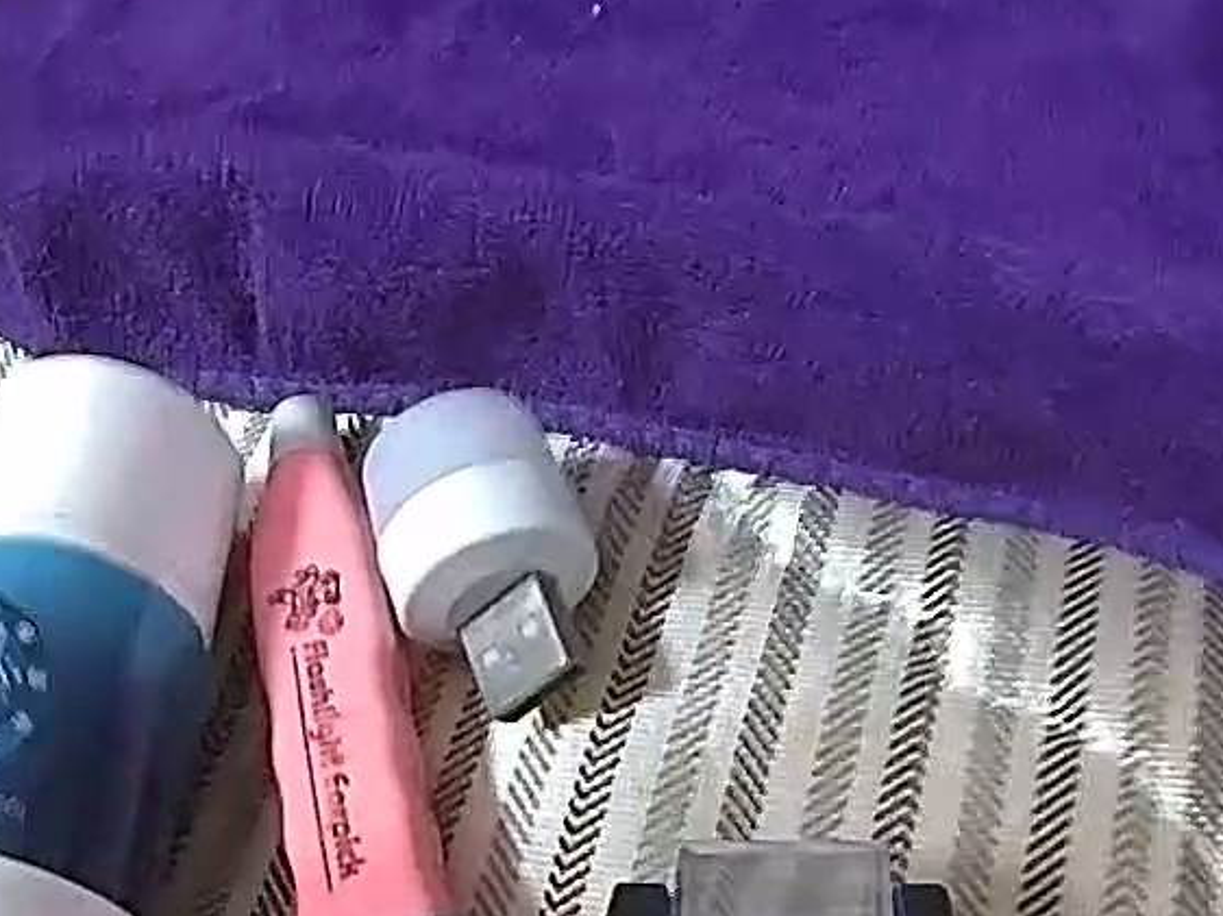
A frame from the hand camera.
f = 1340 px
Query: If the robot picked up the blue-white bottle and carried it to the towel at [666, 133], would that object end up farther from the camera or closer to it than where it started?
Result: farther
Query: Image-space vertical direction needed to move the towel at [666, 133] onto the blue-white bottle: up or down?
Result: down
Query: Does the blue-white bottle need to move down or up in the image so that it reaches the white USB light?
Result: up
Query: Based on the photo, is the white USB light too wide to grip with fingers that open to 10 mm? Reply YES or NO.
Result: YES
